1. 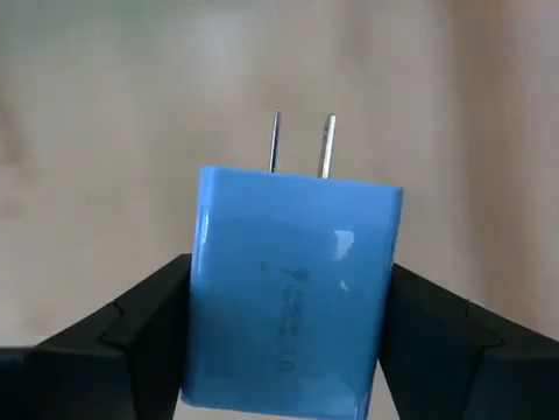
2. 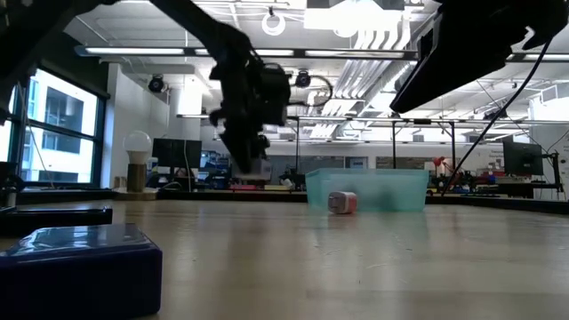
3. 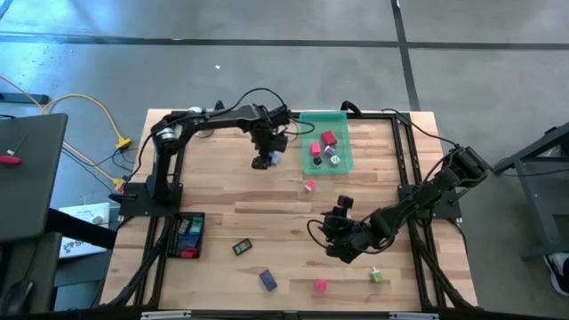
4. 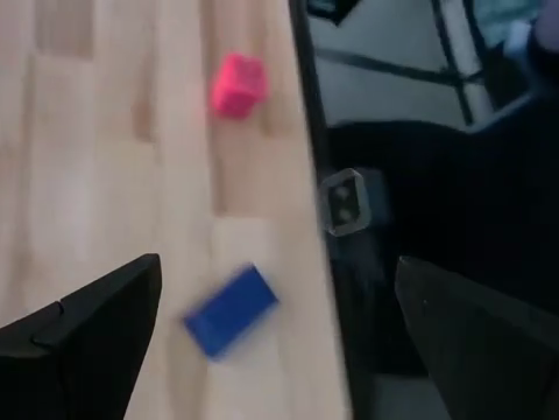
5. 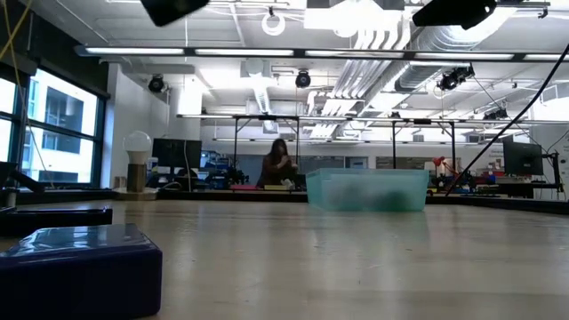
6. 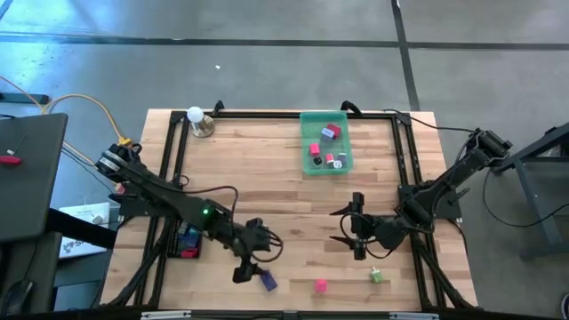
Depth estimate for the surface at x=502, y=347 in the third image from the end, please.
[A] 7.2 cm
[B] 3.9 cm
[A] 7.2 cm
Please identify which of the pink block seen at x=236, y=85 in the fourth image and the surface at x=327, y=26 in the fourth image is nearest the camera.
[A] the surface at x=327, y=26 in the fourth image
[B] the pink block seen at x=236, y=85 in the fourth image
[B] the pink block seen at x=236, y=85 in the fourth image
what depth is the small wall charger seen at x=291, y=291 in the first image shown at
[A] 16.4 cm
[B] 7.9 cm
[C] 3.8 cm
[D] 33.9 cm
[B] 7.9 cm
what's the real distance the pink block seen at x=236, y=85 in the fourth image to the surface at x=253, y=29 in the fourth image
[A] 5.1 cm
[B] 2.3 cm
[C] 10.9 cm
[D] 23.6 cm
[C] 10.9 cm
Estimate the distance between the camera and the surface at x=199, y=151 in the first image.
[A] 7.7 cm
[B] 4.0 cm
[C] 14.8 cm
[C] 14.8 cm
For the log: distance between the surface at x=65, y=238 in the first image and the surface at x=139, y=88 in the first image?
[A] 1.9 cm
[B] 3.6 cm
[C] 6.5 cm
[C] 6.5 cm
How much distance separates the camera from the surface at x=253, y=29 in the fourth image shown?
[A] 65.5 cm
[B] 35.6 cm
[B] 35.6 cm
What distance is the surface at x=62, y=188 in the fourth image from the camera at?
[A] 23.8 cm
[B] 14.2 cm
[A] 23.8 cm
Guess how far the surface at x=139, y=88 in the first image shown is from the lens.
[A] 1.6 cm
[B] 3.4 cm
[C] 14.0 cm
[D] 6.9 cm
[C] 14.0 cm
